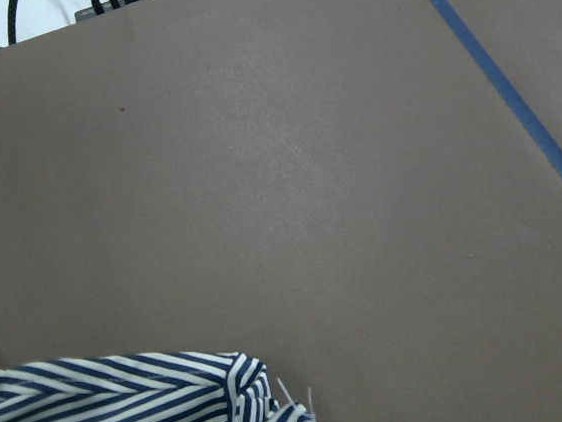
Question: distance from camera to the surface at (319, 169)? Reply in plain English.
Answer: The range from the camera to the surface at (319, 169) is 0.260 m.

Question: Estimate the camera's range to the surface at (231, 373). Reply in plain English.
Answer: The distance between the lens and the surface at (231, 373) is 0.207 m.

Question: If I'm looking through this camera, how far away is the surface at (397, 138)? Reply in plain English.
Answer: The z-distance from the camera to the surface at (397, 138) is 0.268 m.

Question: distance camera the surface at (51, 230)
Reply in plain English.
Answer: From the viewpoint of this photo, the surface at (51, 230) is 0.245 m away.

